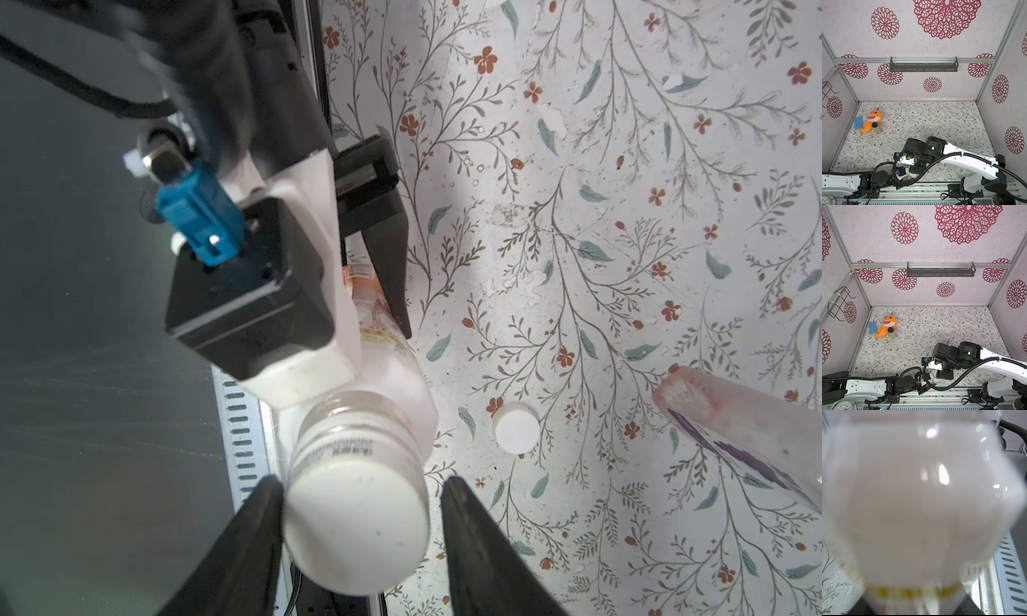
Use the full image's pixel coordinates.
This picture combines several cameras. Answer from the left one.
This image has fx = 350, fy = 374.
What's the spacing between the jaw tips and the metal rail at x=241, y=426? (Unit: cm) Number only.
26.7
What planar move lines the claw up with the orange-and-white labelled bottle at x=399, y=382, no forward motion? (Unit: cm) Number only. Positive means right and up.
[+1.2, +1.5]
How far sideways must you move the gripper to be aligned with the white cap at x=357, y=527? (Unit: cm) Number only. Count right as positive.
-0.2
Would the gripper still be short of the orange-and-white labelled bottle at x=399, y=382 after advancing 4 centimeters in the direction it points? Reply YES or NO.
NO.
